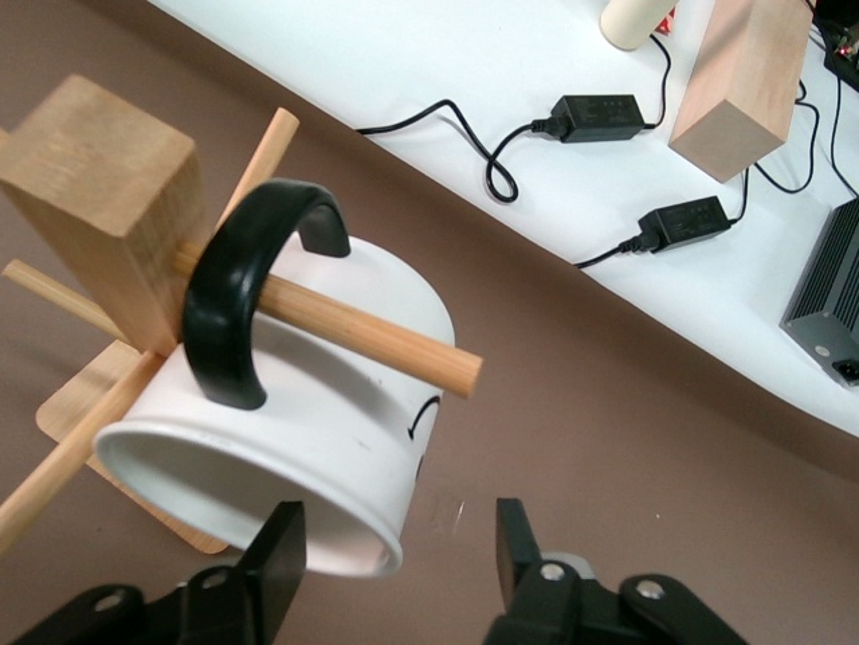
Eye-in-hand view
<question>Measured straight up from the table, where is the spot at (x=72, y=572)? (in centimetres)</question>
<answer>0.0 centimetres</answer>
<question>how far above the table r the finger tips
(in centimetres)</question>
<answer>26.2 centimetres</answer>
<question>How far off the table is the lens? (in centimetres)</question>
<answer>43.1 centimetres</answer>
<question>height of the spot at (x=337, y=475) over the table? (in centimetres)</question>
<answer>29.7 centimetres</answer>
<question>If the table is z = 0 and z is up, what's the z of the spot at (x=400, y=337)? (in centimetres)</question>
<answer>32.7 centimetres</answer>
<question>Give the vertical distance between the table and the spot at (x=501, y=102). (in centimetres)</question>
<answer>0.0 centimetres</answer>
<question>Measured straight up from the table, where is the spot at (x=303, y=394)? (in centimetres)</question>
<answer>29.5 centimetres</answer>
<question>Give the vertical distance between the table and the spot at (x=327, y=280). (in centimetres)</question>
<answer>28.4 centimetres</answer>
